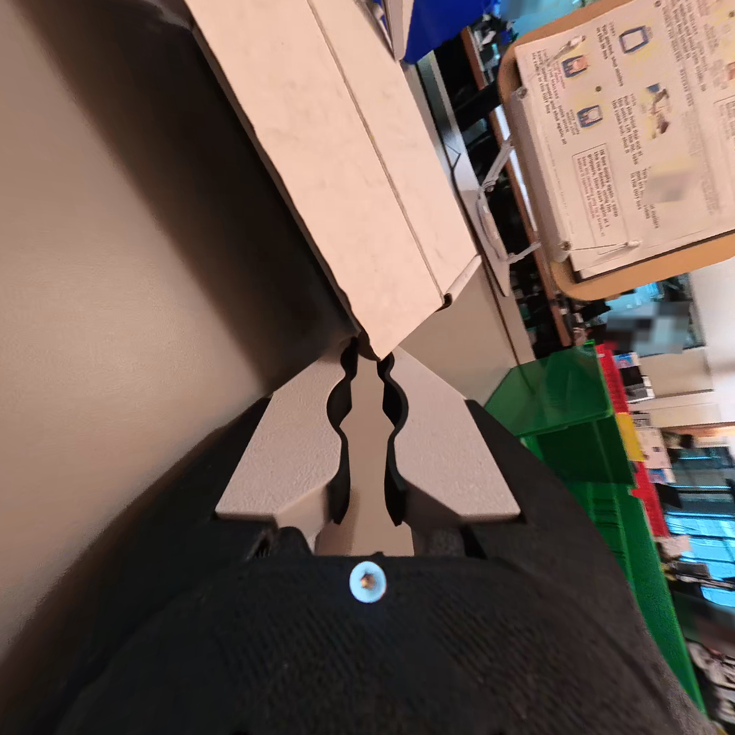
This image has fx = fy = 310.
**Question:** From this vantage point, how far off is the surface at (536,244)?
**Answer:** 43.7 centimetres

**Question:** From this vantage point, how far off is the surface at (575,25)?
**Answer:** 37.2 centimetres

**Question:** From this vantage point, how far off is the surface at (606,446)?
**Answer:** 42.1 centimetres

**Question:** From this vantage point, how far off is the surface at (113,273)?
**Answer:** 9.0 centimetres

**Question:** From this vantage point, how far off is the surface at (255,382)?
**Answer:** 11.9 centimetres

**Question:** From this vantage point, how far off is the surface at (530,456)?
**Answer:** 7.6 centimetres

